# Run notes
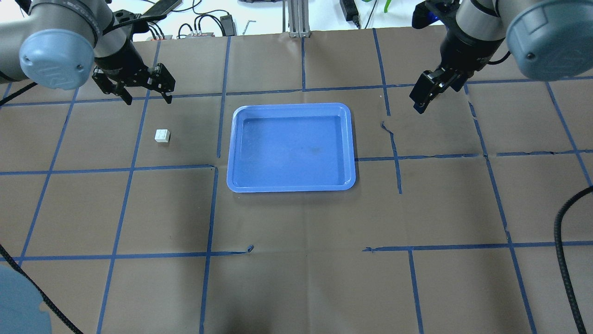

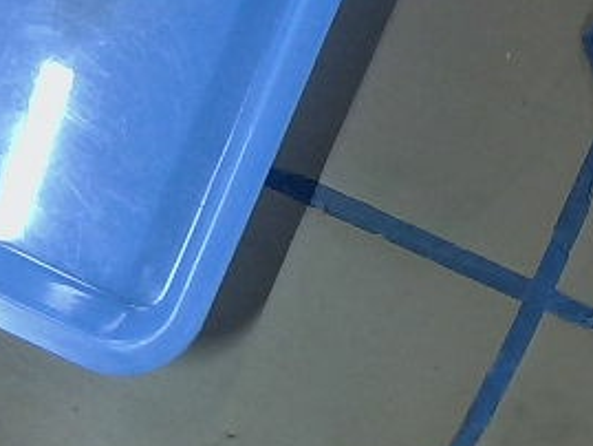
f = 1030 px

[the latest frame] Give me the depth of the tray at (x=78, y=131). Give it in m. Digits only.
0.436
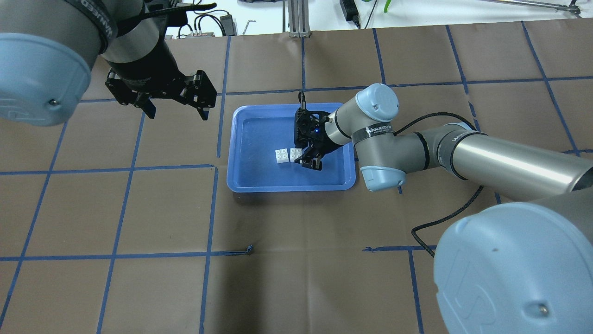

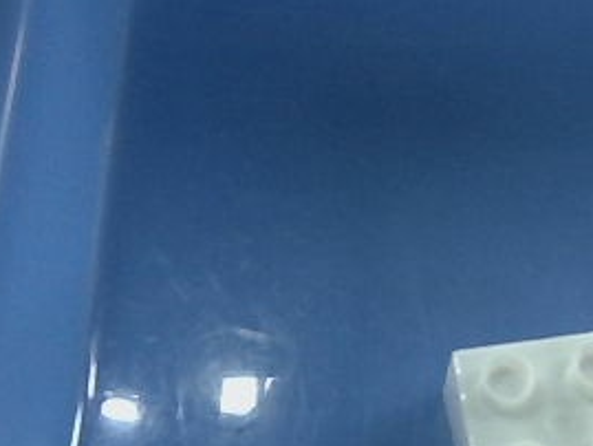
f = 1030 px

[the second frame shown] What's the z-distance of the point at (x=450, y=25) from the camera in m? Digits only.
0.406
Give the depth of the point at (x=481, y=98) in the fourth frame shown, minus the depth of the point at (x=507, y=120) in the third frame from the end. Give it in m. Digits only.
-0.178
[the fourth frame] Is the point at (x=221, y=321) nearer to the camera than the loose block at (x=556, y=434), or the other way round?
loose block at (x=556, y=434)
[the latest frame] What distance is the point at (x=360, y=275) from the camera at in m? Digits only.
0.205
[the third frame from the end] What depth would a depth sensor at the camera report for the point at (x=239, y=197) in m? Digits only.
0.391
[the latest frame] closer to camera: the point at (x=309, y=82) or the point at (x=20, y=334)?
point at (x=20, y=334)
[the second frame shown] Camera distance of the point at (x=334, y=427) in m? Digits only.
0.420
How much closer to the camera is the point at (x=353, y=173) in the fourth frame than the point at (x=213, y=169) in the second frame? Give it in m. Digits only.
0.206
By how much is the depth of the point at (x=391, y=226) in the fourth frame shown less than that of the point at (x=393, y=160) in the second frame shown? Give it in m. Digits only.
0.202
